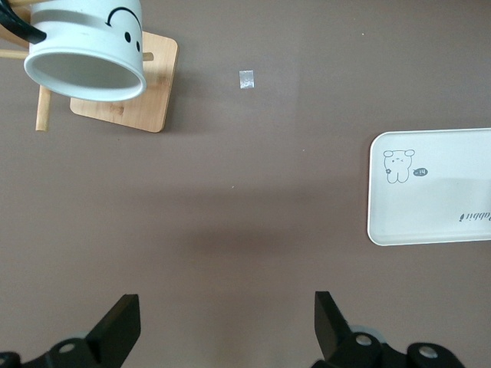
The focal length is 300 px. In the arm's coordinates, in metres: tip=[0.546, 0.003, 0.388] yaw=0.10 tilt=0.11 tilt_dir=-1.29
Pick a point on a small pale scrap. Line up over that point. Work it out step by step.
Small pale scrap: pixel (248, 79)
Spot straight below the gripper: (237, 178)
Offset right in the image ~ 0.023 m
Offset up in the image ~ 0.176 m
Image right, in the arm's axes = (cos(yaw), sin(yaw)) = (cos(0.10), sin(0.10)) = (0.995, 0.100)
Image up, in the arm's axes = (-sin(yaw), cos(yaw)) = (-0.100, 0.995)
Move = offset right * image right + offset up * image up = 0.023 * (0.995, 0.100) + 0.176 * (-0.100, 0.995) = (0.005, 0.177) m
Target = tip + move = (0.546, 0.003) + (0.005, 0.177) = (0.551, 0.180) m
Length of the move = sqrt(0.005**2 + 0.177**2) = 0.177 m
Lined up before the move (within 0.02 m)? 0.177 >= 0.02, so no
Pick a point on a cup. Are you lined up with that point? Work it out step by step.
Cup: pixel (89, 46)
Spot straight below the gripper: (237, 178)
Offset right in the image ~ -0.107 m
Offset up in the image ~ 0.156 m
Image right, in the arm's axes = (cos(yaw), sin(yaw)) = (cos(0.10), sin(0.10)) = (0.995, 0.100)
Image up, in the arm's axes = (-sin(yaw), cos(yaw)) = (-0.100, 0.995)
Move = offset right * image right + offset up * image up = -0.107 * (0.995, 0.100) + 0.156 * (-0.100, 0.995) = (-0.122, 0.145) m
Target = tip + move = (0.546, 0.003) + (-0.122, 0.145) = (0.424, 0.148) m
Length of the move = sqrt((-0.122)**2 + 0.145**2) = 0.189 m
Lined up (within 0.02 m)? 0.189 >= 0.02, so no
